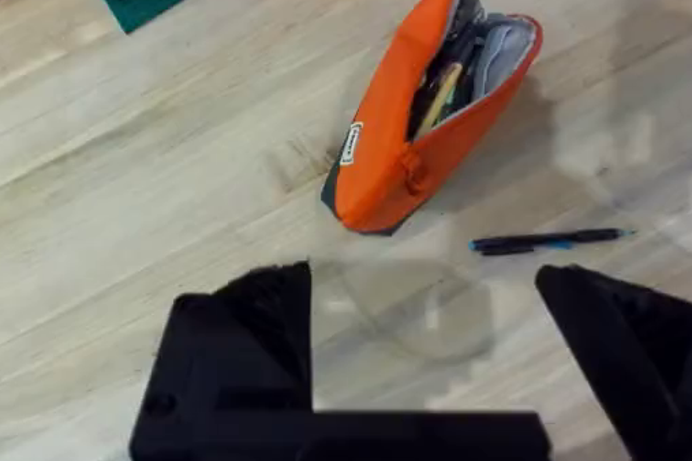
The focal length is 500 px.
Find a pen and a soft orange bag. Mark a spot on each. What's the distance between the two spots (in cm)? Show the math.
Pen: pixel (501, 246), depth ≈ 45.0 cm
Soft orange bag: pixel (389, 172), depth ≈ 38.4 cm
Offset in the image plane ≈ 12.6 cm
Depth offset = 45.0 − 38.4 = 6.6 cm
Straight-line distance = √(offset in the image plane² + depth offset²) = √(12.6² + 6.6²) = 14.2 cm
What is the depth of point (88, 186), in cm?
47.8
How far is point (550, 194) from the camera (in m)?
0.460
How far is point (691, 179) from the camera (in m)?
0.456
